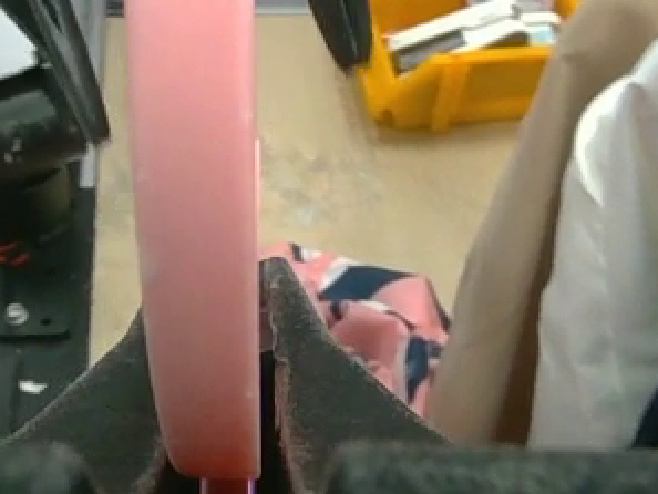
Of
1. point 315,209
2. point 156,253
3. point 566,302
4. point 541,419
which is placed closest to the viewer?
point 156,253

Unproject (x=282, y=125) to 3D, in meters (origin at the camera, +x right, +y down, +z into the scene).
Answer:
(-0.038, -0.096, 0.753)

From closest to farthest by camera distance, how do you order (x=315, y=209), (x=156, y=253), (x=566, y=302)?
(x=156, y=253) < (x=566, y=302) < (x=315, y=209)

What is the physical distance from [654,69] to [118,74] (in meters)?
0.600

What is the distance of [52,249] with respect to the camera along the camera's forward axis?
25.33 inches

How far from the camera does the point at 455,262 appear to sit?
687mm

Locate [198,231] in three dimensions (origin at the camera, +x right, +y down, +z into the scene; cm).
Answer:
(-0.9, -0.1, 6.8)

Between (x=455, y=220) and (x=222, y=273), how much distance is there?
0.649 m

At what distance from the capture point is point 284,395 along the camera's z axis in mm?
91

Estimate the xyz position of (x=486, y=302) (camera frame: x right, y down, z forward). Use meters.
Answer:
(0.061, 0.021, 0.389)

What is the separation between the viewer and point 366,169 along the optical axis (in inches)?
28.89

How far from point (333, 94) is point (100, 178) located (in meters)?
0.204

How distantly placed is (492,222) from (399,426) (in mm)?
302

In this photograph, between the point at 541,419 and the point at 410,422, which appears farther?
the point at 541,419

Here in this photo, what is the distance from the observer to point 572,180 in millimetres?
290

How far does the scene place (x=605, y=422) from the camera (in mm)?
327

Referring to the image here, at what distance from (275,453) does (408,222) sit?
630 mm

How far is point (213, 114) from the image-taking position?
6.5cm

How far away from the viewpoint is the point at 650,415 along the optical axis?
260 millimetres

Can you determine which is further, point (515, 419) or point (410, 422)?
point (515, 419)

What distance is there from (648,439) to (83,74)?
6.78 inches

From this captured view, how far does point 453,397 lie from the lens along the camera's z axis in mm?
433

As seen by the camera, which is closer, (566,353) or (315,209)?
(566,353)
